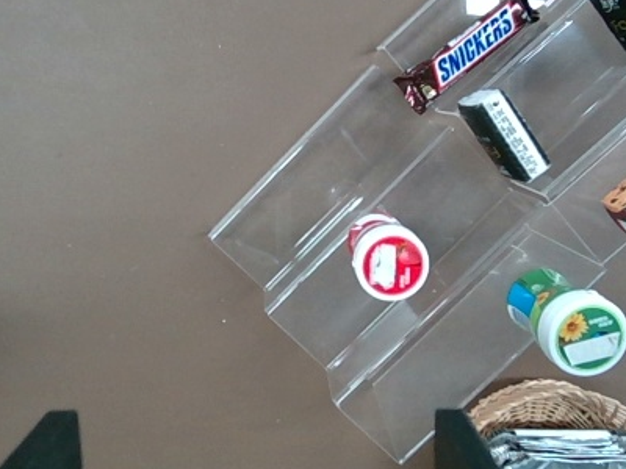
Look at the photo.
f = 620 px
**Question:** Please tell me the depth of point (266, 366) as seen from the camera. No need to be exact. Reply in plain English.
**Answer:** The depth of point (266, 366) is 64 cm.

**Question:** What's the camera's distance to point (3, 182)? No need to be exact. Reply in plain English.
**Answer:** Seen from the camera, point (3, 182) lies at a depth of 59 cm.

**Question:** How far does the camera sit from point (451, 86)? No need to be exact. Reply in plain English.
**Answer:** The camera sees point (451, 86) at a depth of 54 cm.

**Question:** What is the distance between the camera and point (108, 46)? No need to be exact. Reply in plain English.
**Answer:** From the viewpoint of this photo, point (108, 46) is 57 cm away.

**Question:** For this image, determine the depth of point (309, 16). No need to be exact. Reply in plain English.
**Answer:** The picture puts point (309, 16) at a depth of 58 cm.

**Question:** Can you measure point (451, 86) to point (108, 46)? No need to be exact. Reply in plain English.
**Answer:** The segment joining point (451, 86) and point (108, 46) has a length of 32 cm.

